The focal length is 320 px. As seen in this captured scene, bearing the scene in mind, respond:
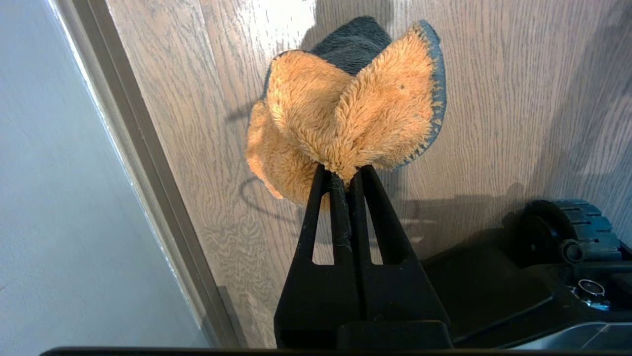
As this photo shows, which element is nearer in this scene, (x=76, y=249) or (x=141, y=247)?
(x=76, y=249)

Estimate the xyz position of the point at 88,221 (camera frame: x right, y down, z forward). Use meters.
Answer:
(-0.260, 0.042, 0.369)

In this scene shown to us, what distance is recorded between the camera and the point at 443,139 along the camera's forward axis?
481 mm

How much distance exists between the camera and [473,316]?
0.384 meters

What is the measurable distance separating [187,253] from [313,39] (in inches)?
15.59

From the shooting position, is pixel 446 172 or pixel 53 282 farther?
pixel 446 172

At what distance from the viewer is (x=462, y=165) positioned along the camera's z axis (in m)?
0.502

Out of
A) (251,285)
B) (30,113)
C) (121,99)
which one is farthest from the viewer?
(251,285)

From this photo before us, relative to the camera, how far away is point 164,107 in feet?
1.518

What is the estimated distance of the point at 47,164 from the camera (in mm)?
322

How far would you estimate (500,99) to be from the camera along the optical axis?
0.450m

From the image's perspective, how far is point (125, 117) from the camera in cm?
41.8

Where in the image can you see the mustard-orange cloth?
(345,114)

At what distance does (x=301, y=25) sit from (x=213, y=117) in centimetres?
17.9

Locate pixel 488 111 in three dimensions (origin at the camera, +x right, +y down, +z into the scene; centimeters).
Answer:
(24.7, -10.5, 45.8)

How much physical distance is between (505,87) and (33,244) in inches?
22.76

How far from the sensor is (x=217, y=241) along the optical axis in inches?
23.03

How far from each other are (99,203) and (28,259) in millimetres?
101
